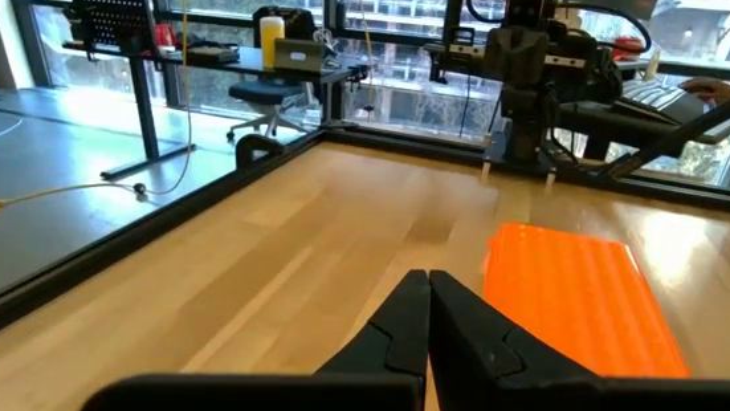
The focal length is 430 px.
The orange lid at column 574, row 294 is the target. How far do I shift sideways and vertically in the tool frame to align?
right 126 millimeters; down 106 millimeters
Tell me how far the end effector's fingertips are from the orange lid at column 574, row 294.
approximately 247 millimeters
